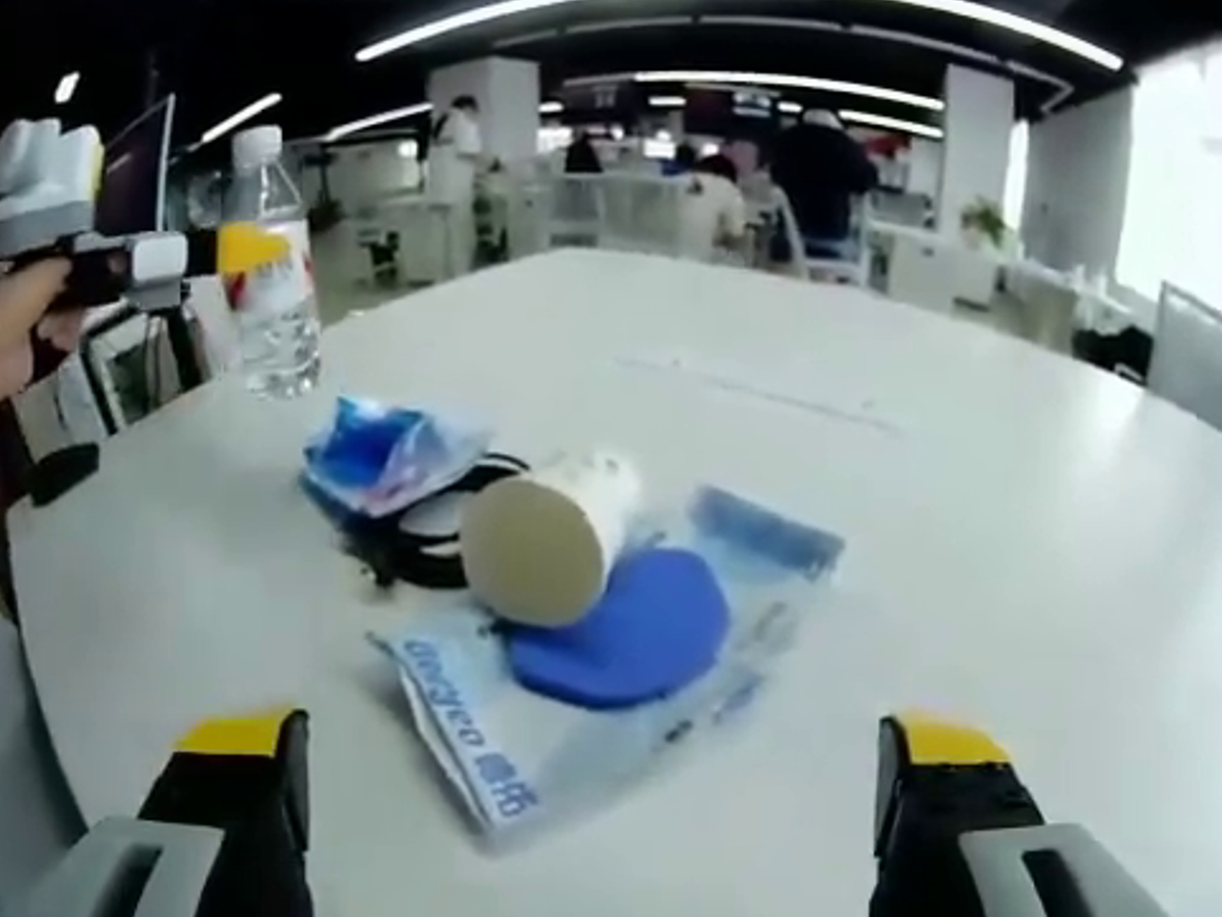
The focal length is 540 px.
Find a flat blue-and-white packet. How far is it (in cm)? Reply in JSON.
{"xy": [496, 742], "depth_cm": 19.1}
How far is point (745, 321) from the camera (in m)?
0.66
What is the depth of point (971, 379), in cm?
52.8
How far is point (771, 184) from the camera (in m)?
2.23
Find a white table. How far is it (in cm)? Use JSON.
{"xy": [953, 527], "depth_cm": 30.4}
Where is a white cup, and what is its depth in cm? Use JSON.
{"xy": [552, 534], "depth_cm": 21.3}
